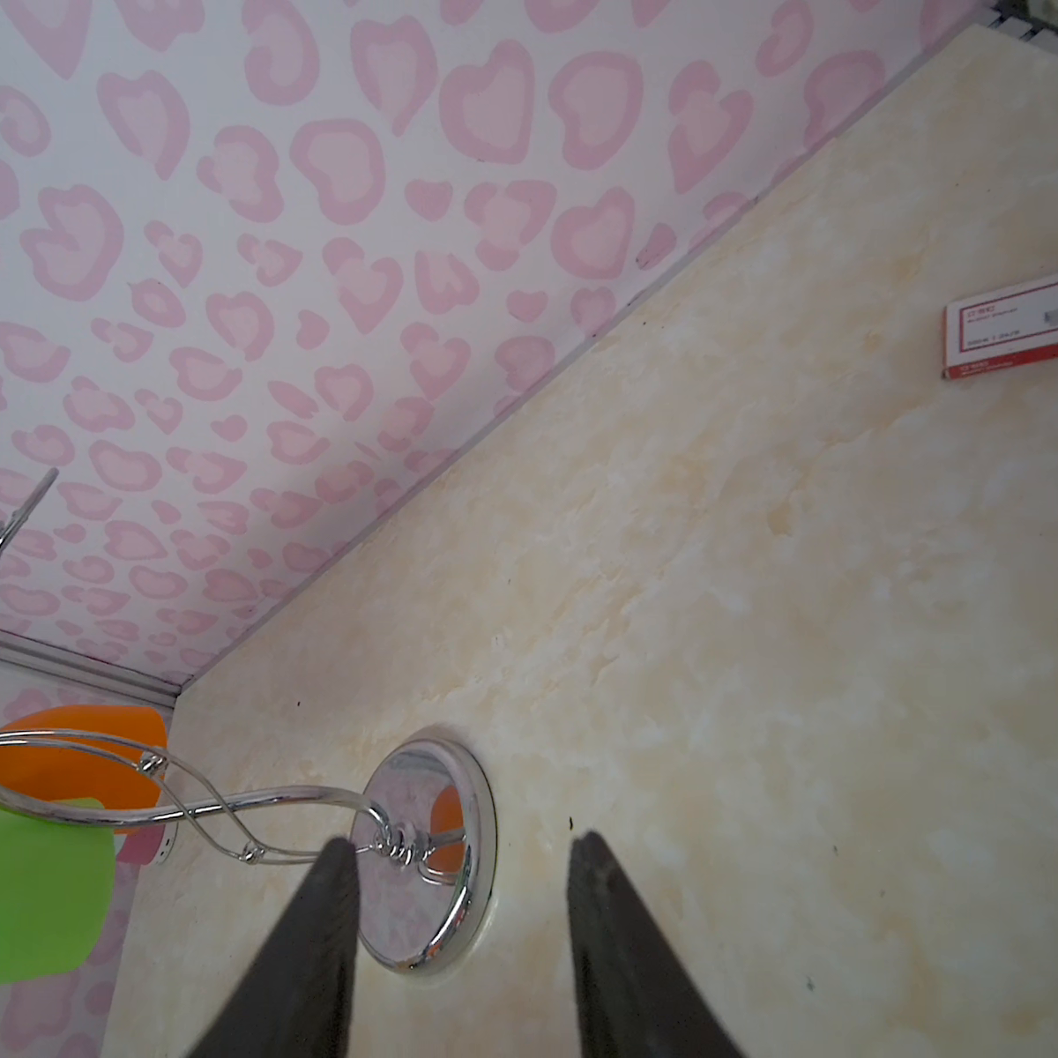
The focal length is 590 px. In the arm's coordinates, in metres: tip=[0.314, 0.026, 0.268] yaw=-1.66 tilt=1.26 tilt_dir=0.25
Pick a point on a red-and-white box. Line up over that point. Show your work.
Red-and-white box: pixel (1046, 316)
Where the gripper would land: (907, 952)
Offset right in the picture ≈ 0.156 m
Offset up in the picture ≈ 0.230 m
Picture right, in the arm's axes = (cos(yaw), sin(yaw)) = (cos(-1.66), sin(-1.66)) = (-0.089, -0.996)
Picture up, in the arm's axes = (-sin(yaw), cos(yaw)) = (0.996, -0.089)
Move = offset right × picture right + offset up × picture up = 0.156 × (-0.089, -0.996) + 0.230 × (0.996, -0.089) = (0.215, -0.176) m
New position = tip + move = (0.314, 0.026) + (0.215, -0.176) = (0.529, -0.150) m
Distance to move = √(0.215² + (-0.176)²) = 0.278 m
Lined up already (within 0.02 m)? 0.278 ≥ 0.02, so no
